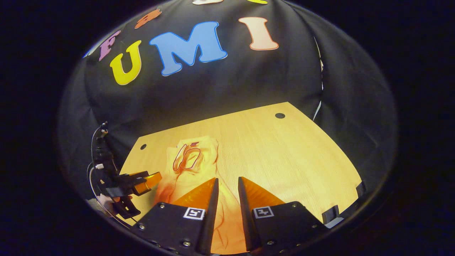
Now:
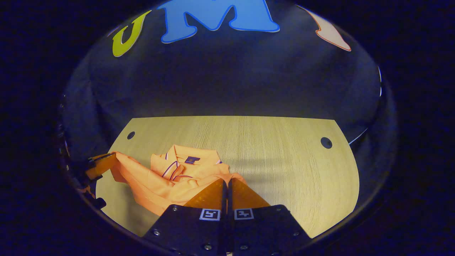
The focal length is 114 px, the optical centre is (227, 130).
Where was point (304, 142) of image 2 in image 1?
[263, 119]
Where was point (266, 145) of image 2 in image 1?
[238, 126]
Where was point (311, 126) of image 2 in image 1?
[268, 110]
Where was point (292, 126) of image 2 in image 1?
[254, 113]
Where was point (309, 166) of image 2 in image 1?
[269, 129]
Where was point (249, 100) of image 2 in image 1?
[221, 104]
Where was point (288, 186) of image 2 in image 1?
[257, 141]
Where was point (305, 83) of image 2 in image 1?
[252, 84]
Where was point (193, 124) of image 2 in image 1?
[190, 128]
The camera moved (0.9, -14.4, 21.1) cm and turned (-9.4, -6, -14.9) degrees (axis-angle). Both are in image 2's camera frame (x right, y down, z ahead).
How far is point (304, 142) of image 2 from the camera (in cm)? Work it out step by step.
In image 1: (263, 119)
Lens distortion: too large to triangulate
Depth by eye ~ 31.8 cm
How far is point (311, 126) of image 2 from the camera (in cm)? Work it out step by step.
In image 1: (268, 110)
Lens distortion: too large to triangulate
Depth by eye ~ 36.5 cm
